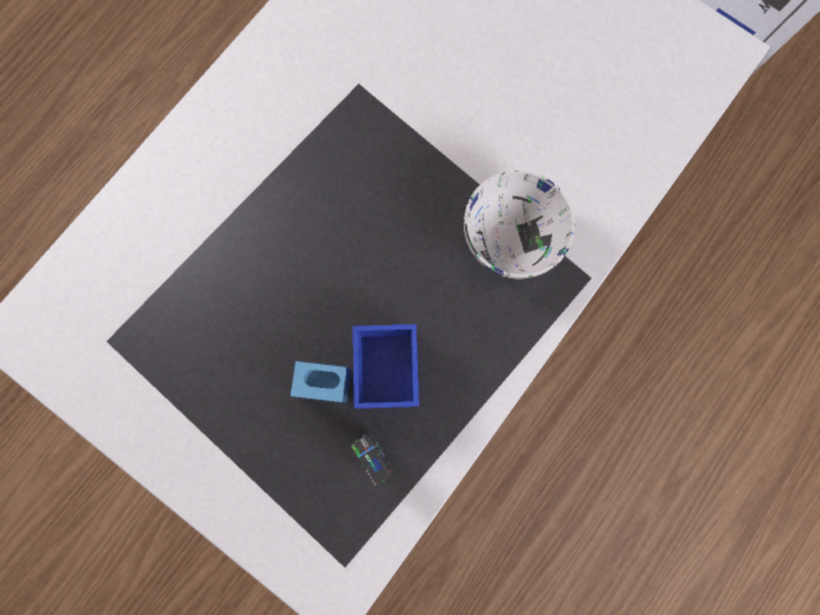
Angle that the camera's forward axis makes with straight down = 9°
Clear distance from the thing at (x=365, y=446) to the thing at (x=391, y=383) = 29 mm
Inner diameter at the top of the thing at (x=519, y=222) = 128 mm
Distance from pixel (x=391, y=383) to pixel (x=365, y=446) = 115 mm
